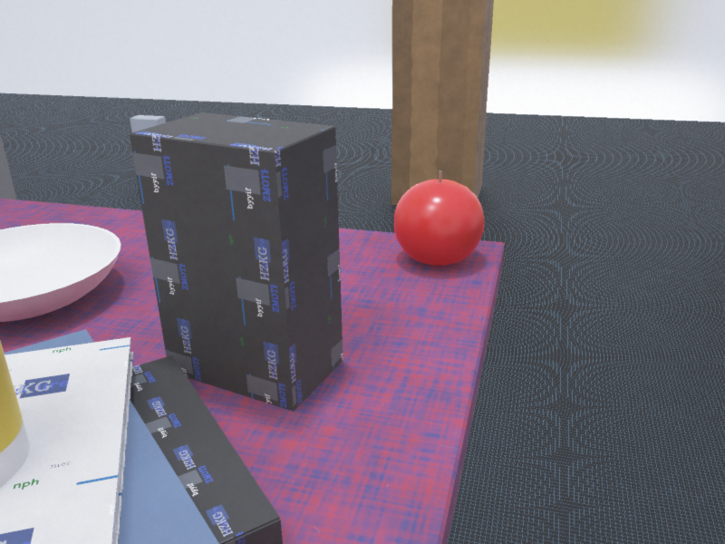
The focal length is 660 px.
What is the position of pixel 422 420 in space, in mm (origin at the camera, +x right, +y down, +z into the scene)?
(36, 88, 392)

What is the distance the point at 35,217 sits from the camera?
722 mm

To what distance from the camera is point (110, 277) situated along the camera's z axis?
57.8 cm

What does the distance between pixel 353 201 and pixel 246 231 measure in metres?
2.61

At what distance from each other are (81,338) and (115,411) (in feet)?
0.35

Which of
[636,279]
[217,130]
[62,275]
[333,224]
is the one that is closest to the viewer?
[217,130]

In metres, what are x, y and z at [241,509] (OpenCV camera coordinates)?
(-0.056, 0.110, 0.305)

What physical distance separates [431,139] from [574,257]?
77.5 cm

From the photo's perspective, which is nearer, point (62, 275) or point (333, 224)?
point (333, 224)

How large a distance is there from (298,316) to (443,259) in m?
0.21

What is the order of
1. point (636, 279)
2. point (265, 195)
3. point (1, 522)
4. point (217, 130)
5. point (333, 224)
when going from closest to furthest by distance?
point (1, 522) < point (265, 195) < point (217, 130) < point (333, 224) < point (636, 279)

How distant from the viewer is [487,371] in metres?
1.72

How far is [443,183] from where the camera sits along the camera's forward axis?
1.863 ft

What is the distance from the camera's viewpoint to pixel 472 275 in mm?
572

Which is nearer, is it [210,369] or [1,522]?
[1,522]

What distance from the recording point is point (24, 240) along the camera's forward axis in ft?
1.95

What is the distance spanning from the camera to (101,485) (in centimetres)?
28.4

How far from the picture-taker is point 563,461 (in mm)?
1405

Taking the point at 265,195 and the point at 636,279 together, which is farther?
the point at 636,279

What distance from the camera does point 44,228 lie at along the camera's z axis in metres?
0.60

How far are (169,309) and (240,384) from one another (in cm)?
6.5

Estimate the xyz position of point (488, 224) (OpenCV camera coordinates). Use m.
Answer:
(0.510, -0.193, 2.677)

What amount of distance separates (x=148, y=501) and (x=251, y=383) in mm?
125
